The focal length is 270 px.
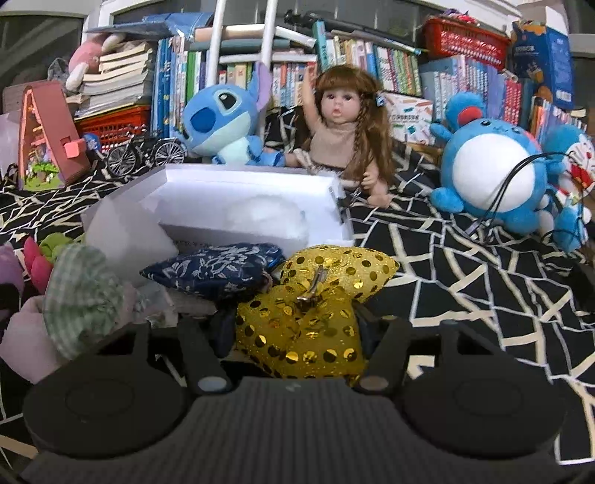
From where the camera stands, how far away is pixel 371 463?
0.03 metres

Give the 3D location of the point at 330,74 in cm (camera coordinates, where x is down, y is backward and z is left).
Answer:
(-25.7, -38.3, -5.7)

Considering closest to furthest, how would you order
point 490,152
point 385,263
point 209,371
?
point 209,371 < point 385,263 < point 490,152

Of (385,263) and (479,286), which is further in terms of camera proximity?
(479,286)

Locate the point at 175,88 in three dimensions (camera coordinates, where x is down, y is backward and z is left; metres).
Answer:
(-0.311, -0.483, 0.248)

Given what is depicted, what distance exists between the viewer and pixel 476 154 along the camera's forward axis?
0.35 m

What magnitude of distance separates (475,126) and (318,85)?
10.95 inches

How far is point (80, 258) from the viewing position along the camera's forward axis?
0.403ft

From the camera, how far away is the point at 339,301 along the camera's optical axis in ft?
0.43

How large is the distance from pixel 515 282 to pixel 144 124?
2.285ft

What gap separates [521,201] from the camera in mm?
320

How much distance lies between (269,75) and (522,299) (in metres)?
0.52

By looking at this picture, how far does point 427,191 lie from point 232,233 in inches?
14.69

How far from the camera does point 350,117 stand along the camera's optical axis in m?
0.41

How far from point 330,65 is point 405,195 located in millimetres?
304

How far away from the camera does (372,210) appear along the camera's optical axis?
391 millimetres

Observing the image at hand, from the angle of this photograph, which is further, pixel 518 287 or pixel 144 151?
pixel 144 151

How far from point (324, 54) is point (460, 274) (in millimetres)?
479

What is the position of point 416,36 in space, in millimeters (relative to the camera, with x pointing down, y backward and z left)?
(-607, -615, -372)

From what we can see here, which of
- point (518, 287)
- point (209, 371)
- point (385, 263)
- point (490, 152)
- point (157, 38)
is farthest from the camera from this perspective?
point (157, 38)

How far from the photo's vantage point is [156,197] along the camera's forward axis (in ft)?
1.24

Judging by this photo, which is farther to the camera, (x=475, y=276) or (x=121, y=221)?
(x=475, y=276)

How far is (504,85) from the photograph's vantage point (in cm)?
43.4
